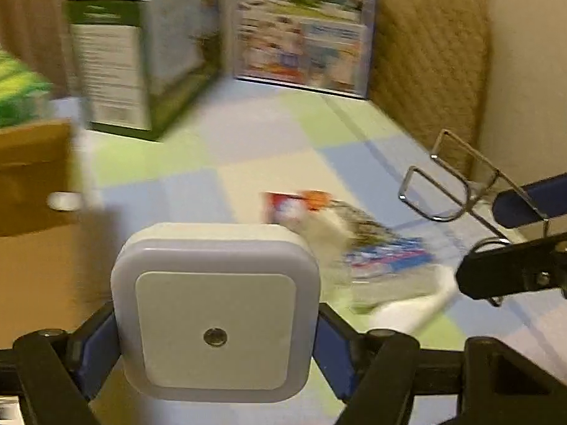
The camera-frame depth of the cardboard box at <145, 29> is 53.6 cm.
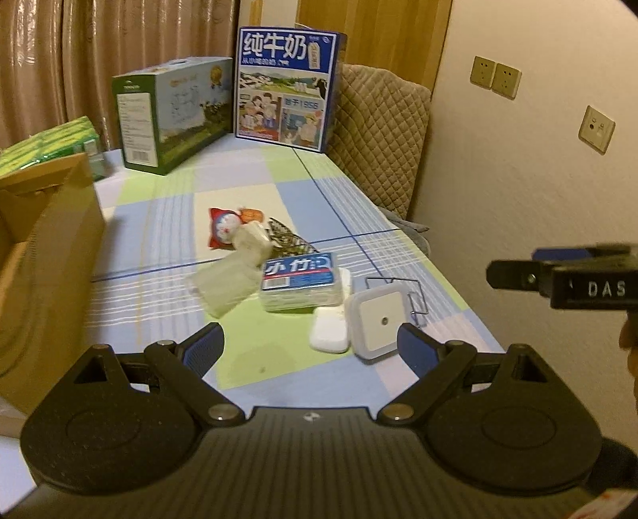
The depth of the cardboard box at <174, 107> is 46.4 cm.
